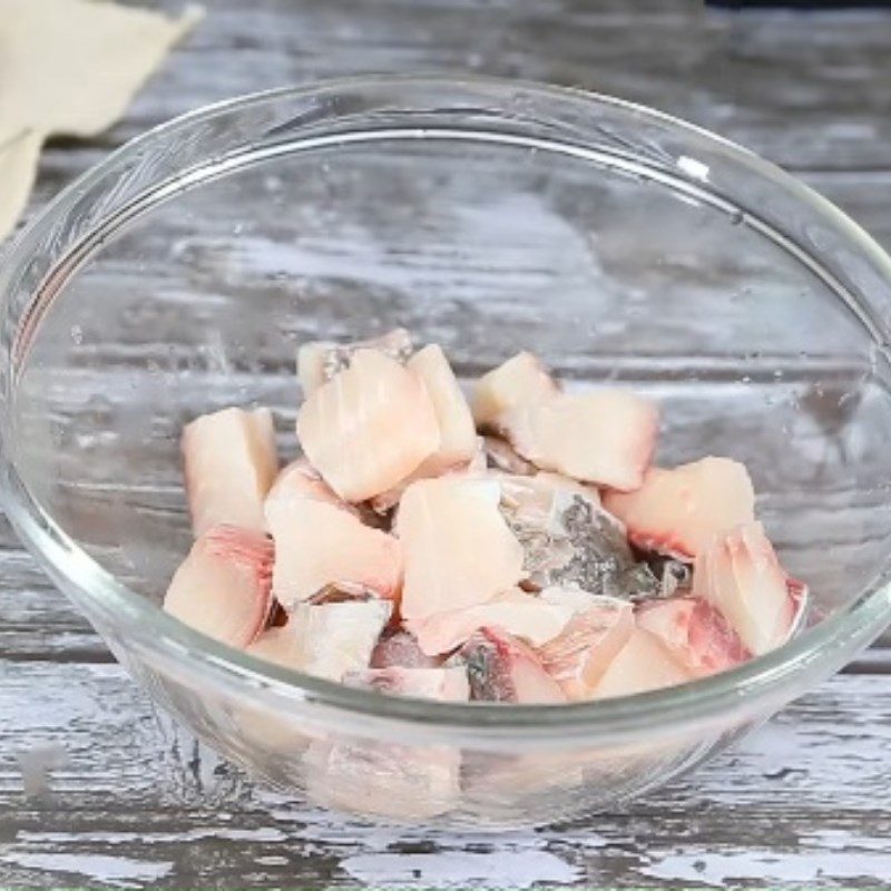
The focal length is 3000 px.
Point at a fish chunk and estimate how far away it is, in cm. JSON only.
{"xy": [492, 614], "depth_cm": 66.3}
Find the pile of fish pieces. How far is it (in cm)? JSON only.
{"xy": [472, 535], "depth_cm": 67.7}
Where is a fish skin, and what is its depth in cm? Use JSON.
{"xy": [571, 538], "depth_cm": 70.0}
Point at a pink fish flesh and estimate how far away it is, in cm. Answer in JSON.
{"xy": [228, 468], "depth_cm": 72.6}
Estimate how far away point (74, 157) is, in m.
0.885
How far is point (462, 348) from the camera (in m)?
0.798
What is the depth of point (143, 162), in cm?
73.7
